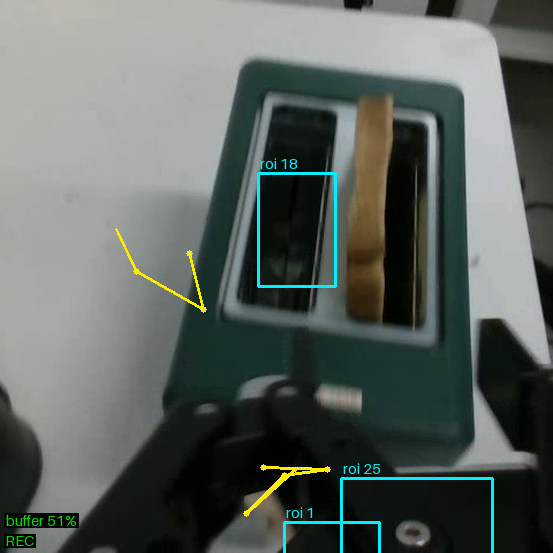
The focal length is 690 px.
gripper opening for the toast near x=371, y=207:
0.6 inches
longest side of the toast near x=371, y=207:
3.9 inches
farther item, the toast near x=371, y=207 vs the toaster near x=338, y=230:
the toaster
